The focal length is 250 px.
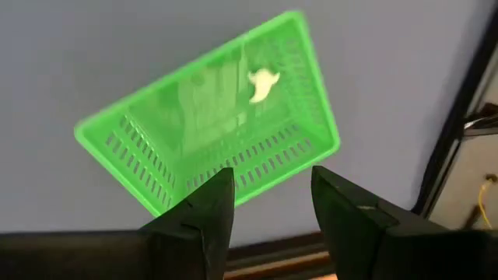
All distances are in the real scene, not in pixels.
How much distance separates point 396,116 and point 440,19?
9.7 centimetres

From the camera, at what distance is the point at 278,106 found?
0.753 ft

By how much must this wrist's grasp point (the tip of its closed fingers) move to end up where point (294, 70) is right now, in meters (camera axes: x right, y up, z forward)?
(0.023, 0.069, 0.074)

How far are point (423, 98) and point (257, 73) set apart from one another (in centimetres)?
19.3

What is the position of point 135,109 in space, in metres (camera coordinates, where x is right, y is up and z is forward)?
(-0.089, 0.025, 0.200)

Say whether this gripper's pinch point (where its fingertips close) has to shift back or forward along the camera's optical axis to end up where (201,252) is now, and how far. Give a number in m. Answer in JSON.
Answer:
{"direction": "back", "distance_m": 0.048}

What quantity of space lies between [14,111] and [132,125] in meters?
0.08

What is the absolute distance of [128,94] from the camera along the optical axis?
19.6cm

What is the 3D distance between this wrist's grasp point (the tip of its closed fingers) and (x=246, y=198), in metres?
0.10

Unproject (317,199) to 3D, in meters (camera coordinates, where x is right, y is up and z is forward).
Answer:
(0.027, -0.023, 0.097)

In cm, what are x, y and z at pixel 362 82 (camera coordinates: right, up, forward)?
(11.0, 5.6, 24.3)

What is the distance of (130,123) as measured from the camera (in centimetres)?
19.9

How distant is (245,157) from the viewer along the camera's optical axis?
230 millimetres

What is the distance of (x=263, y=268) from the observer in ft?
1.01

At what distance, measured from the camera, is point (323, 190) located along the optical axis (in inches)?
3.56

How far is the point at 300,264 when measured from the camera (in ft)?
1.05

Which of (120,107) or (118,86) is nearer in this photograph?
(120,107)

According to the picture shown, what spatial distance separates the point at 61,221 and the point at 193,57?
0.19 metres

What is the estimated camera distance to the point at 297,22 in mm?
147

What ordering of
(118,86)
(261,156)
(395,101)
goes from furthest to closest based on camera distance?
(395,101) > (261,156) > (118,86)

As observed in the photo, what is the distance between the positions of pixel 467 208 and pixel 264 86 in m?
0.38

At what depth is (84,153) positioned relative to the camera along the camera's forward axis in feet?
0.68

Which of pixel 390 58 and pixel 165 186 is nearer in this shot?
pixel 165 186

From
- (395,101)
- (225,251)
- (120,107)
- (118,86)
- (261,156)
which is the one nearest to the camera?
(225,251)

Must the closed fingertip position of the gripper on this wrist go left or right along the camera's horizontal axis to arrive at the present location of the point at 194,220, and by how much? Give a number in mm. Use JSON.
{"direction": "left", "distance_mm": 24}

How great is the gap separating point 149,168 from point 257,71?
0.12m

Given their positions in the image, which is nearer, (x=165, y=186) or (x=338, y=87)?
(x=165, y=186)
